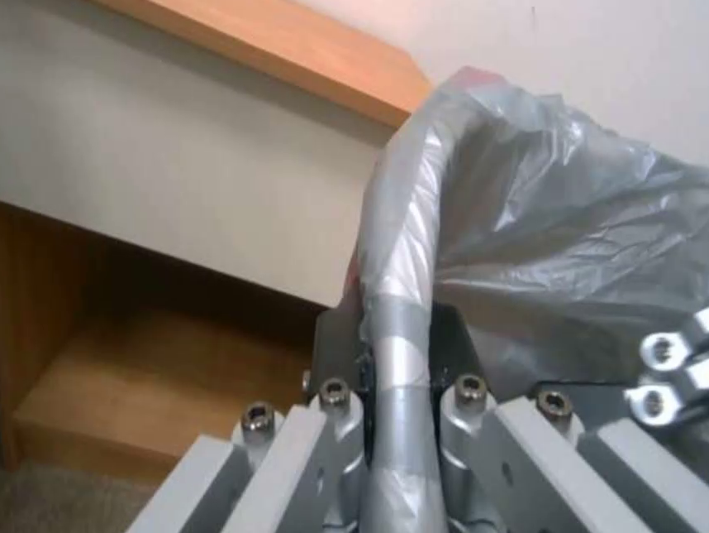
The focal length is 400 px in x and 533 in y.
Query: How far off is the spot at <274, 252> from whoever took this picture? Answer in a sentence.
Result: The spot at <274, 252> sits about 0.388 m away.
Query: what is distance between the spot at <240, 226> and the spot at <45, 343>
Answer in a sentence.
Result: The distance is about 0.318 m.
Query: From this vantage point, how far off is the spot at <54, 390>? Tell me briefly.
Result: 0.495 m from the camera.
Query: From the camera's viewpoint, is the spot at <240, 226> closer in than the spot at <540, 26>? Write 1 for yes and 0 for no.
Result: 1
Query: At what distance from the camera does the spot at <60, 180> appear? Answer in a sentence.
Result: The camera is 0.352 m from the spot at <60, 180>.
